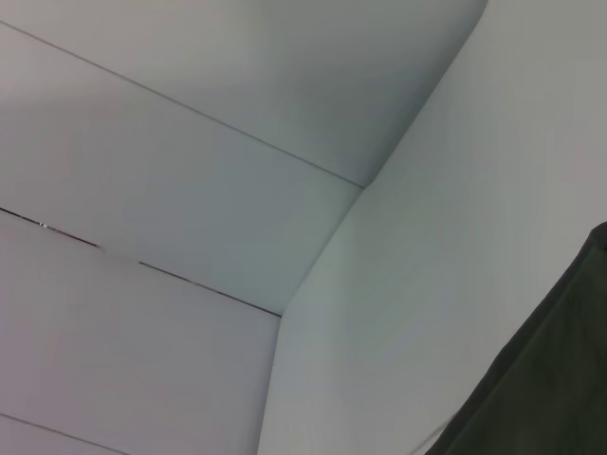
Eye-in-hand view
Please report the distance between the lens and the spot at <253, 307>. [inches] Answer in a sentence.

Seen from the camera, the spot at <253, 307> lies at a depth of 49.5 in.

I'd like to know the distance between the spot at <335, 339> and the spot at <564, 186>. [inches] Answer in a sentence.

The spot at <335, 339> and the spot at <564, 186> sit about 18.9 in from each other.

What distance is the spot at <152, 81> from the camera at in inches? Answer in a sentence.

The distance from the camera to the spot at <152, 81> is 37.3 in.

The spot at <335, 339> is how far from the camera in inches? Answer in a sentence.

Along the camera's viewing axis, the spot at <335, 339> is 34.8 in out.

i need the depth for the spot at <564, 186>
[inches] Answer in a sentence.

From the lens, the spot at <564, 186> is about 19.2 in away.

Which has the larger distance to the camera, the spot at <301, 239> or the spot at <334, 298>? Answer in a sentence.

Given the spot at <301, 239> and the spot at <334, 298>, the farther one from the lens is the spot at <301, 239>.

